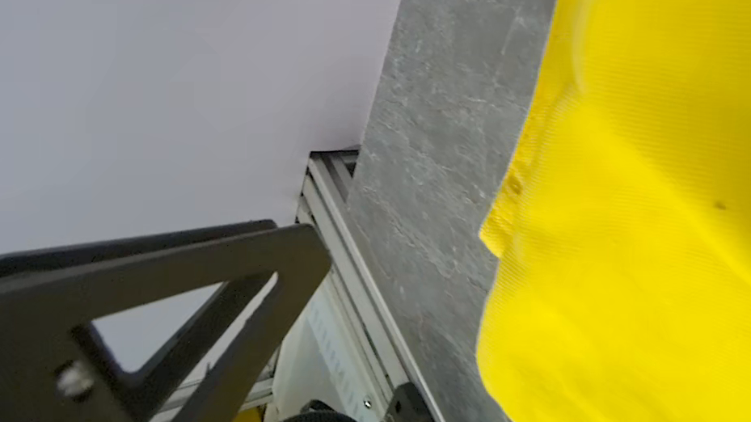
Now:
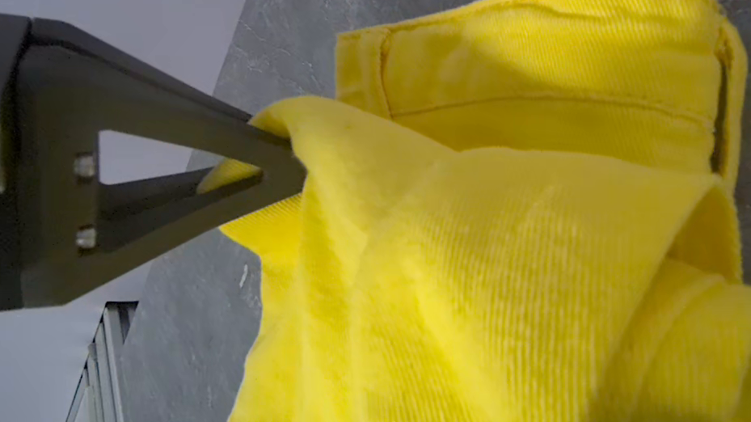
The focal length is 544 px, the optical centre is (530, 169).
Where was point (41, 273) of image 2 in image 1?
moved
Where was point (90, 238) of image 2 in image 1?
moved
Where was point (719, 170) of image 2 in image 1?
out of view
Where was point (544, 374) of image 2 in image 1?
moved
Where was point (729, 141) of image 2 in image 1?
out of view
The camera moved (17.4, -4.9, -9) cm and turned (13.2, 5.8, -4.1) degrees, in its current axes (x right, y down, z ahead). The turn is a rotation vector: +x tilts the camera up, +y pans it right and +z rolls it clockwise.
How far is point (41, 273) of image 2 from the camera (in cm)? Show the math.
Match in image 1: it moved, so can't triangulate
Depth ≈ 12.4 cm
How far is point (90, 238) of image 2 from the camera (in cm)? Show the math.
Match in image 1: it moved, so can't triangulate
Depth ≈ 13.3 cm
